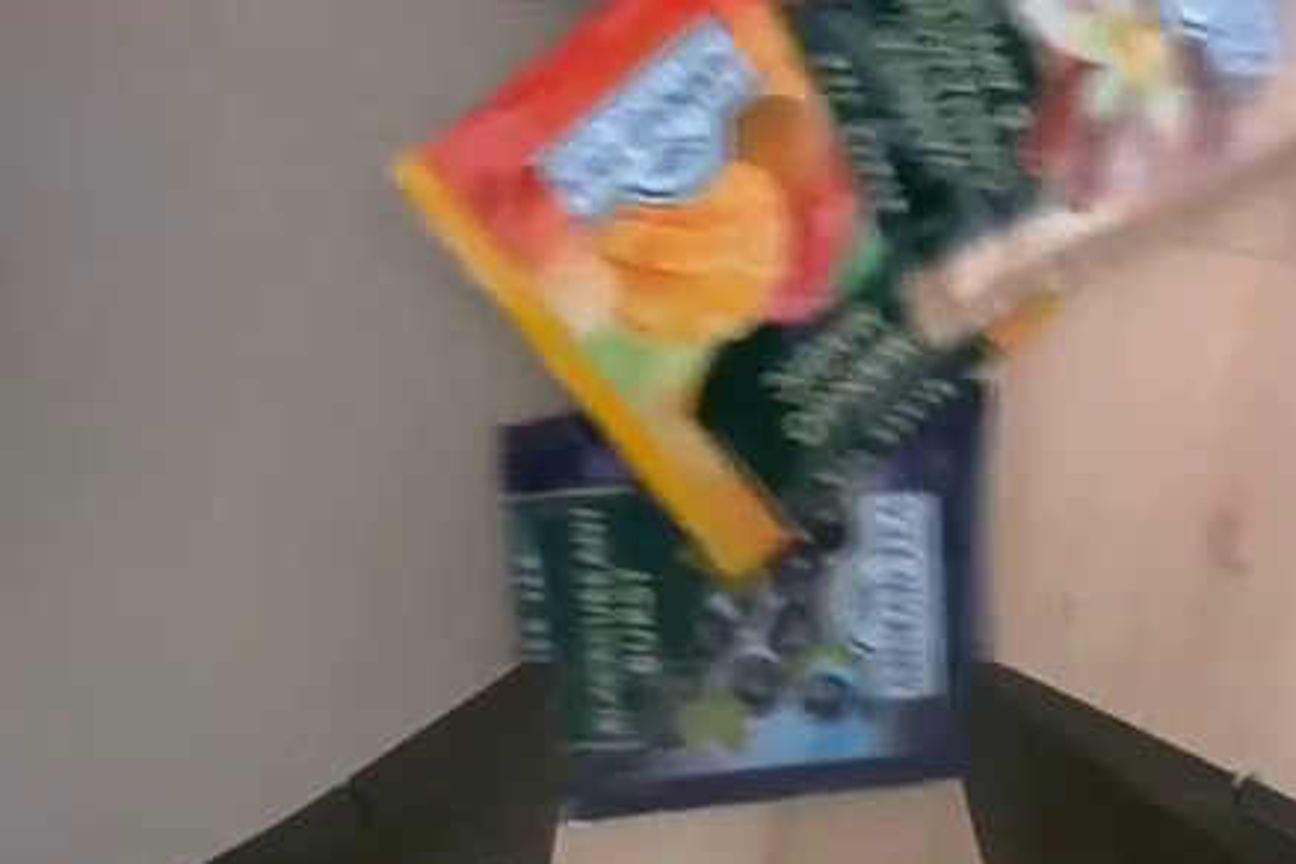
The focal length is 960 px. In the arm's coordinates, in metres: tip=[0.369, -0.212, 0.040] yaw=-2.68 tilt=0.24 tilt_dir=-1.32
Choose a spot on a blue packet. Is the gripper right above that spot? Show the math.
Blue packet: pixel (747, 640)
Spot straight below the gripper: (733, 626)
Error right in the picture ≈ 0.002 m
Error up in the picture ≈ -0.002 m
Picture right, in the arm's axes = (cos(yaw), sin(yaw)) = (cos(-2.68), sin(-2.68)) = (-0.895, -0.445)
Picture up, in the arm's axes = (-sin(yaw), cos(yaw)) = (0.445, -0.895)
Move = error right × picture right + error up × picture up = 0.002 × (-0.895, -0.445) + (-0.002) × (0.445, -0.895) = (-0.003, 0.001) m
New position = tip + move = (0.369, -0.212) + (-0.003, 0.001) = (0.366, -0.211) m
Distance to move = √((-0.003)² + 0.001²) = 0.003 m
Lined up (within 0.02 m)? 0.003 < 0.02, so yes
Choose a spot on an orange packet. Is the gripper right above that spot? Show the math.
Orange packet: pixel (628, 226)
Spot straight below the gripper: (733, 626)
Error right in the picture ≈ -0.016 m
Error up in the picture ≈ 0.059 m
Picture right, in the arm's axes = (cos(yaw), sin(yaw)) = (cos(-2.68), sin(-2.68)) = (-0.895, -0.445)
Picture up, in the arm's axes = (-sin(yaw), cos(yaw)) = (0.445, -0.895)
Move = error right × picture right + error up × picture up = -0.016 × (-0.895, -0.445) + 0.059 × (0.445, -0.895) = (0.041, -0.046) m
New position = tip + move = (0.369, -0.212) + (0.041, -0.046) = (0.410, -0.258) m
Distance to move = √(0.041² + (-0.046)²) = 0.062 m
Lined up (within 0.02 m)? 0.062 ≥ 0.02, so no
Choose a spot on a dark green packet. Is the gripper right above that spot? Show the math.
Dark green packet: pixel (1045, 122)
Spot straight below the gripper: (733, 626)
Error right in the picture ≈ 0.045 m
Error up in the picture ≈ 0.075 m
Picture right, in the arm's axes = (cos(yaw), sin(yaw)) = (cos(-2.68), sin(-2.68)) = (-0.895, -0.445)
Picture up, in the arm's axes = (-sin(yaw), cos(yaw)) = (0.445, -0.895)
Move = error right × picture right + error up × picture up = 0.045 × (-0.895, -0.445) + 0.075 × (0.445, -0.895) = (-0.007, -0.087) m
New position = tip + move = (0.369, -0.212) + (-0.007, -0.087) = (0.362, -0.299) m
Distance to move = √((-0.007)² + (-0.087)²) = 0.087 m
Lined up (within 0.02 m)? 0.087 ≥ 0.02, so no
